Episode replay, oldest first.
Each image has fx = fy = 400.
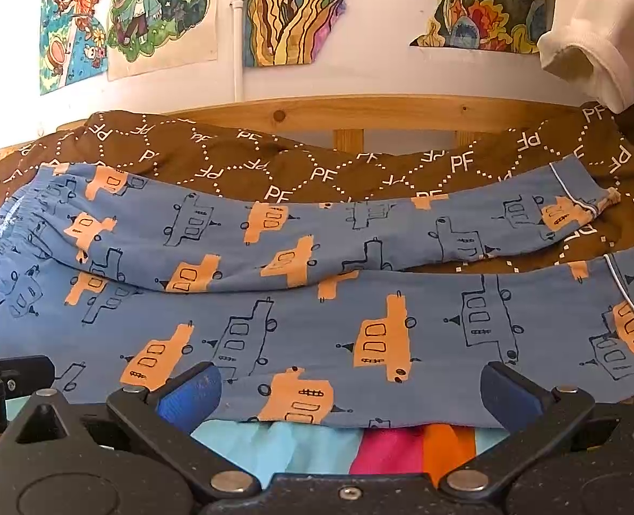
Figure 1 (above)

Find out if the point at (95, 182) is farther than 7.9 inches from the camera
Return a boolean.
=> True
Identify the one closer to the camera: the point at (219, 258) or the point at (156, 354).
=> point at (156, 354)
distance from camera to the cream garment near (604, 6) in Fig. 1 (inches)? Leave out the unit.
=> 10.2
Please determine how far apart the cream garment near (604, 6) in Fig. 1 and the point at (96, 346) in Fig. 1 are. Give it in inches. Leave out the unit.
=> 22.7
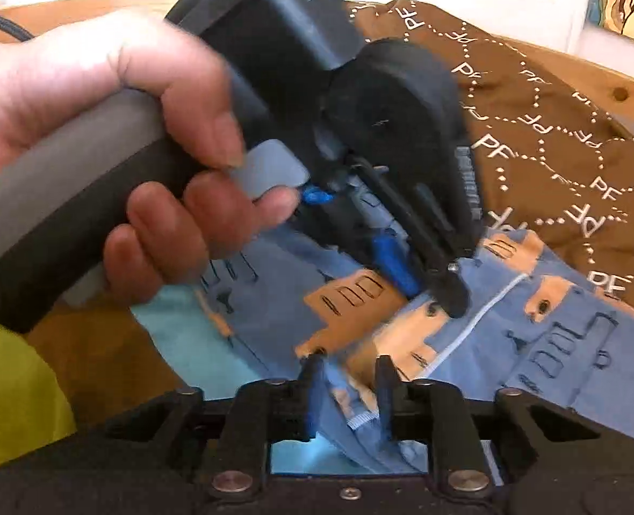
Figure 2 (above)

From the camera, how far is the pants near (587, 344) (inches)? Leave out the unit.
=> 7.4
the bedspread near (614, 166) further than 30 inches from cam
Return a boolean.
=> False
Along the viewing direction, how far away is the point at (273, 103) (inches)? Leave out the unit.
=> 5.3
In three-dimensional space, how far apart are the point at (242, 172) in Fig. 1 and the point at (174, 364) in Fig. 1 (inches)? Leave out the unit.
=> 12.9
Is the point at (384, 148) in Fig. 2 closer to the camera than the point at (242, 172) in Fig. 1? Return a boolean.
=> True
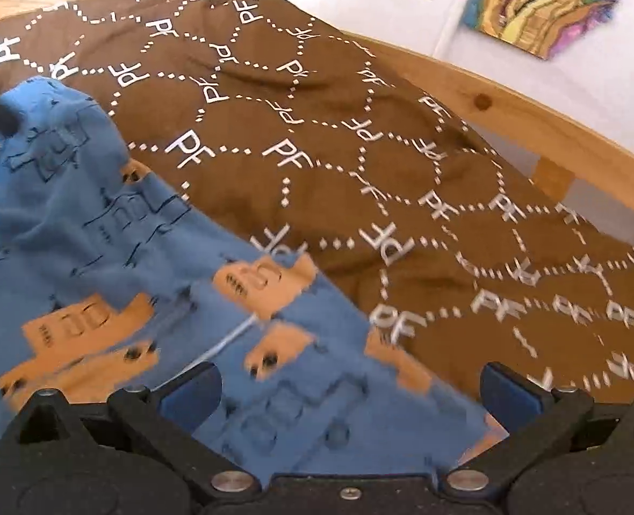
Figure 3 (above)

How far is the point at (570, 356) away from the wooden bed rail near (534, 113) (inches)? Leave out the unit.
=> 11.8
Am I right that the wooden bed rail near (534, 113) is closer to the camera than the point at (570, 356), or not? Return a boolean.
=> False
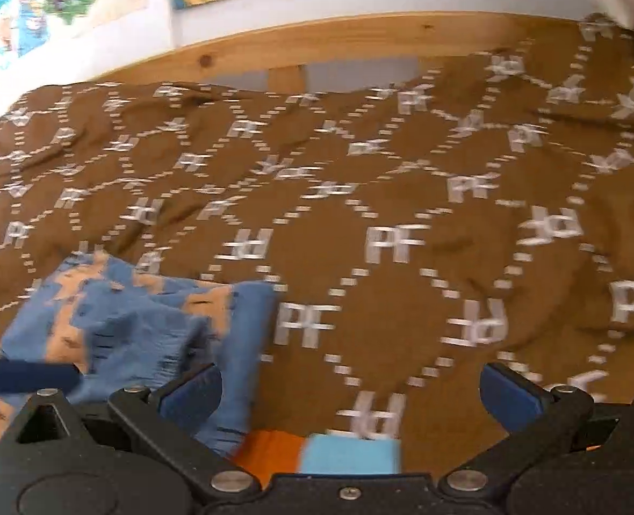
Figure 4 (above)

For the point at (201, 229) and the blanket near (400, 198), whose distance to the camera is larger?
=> point at (201, 229)
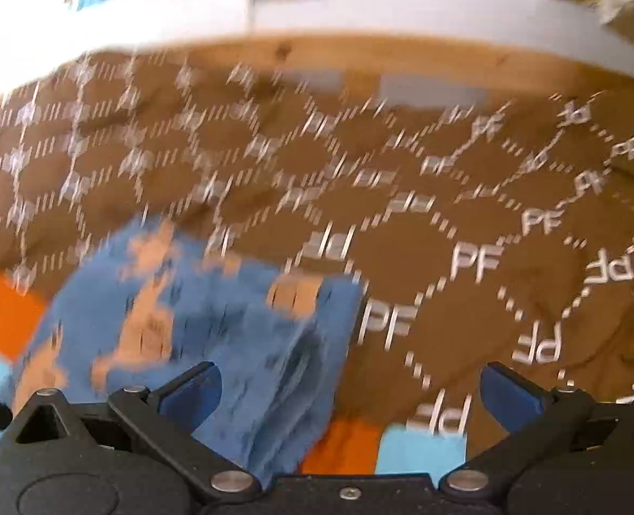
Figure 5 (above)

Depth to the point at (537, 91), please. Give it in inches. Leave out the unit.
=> 16.0
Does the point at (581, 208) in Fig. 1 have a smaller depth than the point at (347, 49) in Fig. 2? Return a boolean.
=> False
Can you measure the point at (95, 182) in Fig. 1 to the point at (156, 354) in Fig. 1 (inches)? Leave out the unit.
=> 10.2
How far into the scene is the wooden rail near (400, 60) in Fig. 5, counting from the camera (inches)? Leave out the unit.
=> 18.1
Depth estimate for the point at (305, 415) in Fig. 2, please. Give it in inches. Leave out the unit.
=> 3.6
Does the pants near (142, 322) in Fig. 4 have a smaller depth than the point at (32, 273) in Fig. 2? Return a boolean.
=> False
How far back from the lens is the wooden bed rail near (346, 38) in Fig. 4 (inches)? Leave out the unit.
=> 17.1
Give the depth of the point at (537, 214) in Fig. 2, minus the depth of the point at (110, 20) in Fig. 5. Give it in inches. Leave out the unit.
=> -13.8
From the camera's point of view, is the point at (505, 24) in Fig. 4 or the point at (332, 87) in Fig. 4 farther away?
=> point at (332, 87) in Fig. 4
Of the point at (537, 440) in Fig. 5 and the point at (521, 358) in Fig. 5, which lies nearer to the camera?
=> point at (537, 440) in Fig. 5
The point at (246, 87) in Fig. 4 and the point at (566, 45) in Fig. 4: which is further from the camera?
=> point at (246, 87) in Fig. 4
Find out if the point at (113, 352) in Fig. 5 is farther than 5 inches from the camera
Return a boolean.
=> True
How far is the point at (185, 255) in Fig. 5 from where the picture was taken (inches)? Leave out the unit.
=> 11.6
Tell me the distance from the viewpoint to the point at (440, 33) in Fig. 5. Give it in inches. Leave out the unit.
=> 18.8
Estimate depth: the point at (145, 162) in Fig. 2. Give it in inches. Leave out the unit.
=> 4.4
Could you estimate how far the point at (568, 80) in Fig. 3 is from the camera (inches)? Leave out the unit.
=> 15.7
